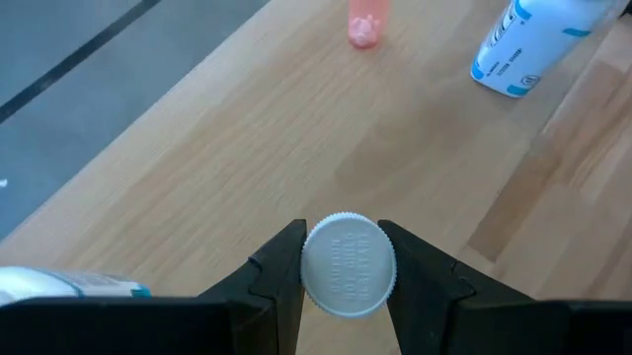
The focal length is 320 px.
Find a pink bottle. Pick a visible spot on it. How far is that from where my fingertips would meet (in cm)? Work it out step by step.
Where the fingertips would meet: at (347, 236), depth ≈ 11.0 cm
Pink bottle: at (369, 35), depth ≈ 20.5 cm
Ahead = object depth - fingertip depth = 20.5 - 11.0 = 9.5 cm
Right of the fingertips ≈ 2.3 cm
Down from the fingertips ≈ -11.3 cm
Total distance = √(ahead² + right² + down²) = √(9.5² + 2.3² + (-11.3)²) = 14.9 cm
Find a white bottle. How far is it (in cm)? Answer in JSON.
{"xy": [543, 26], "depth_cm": 15.0}
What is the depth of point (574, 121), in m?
0.352
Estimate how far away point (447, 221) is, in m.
0.172
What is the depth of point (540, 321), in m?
0.039
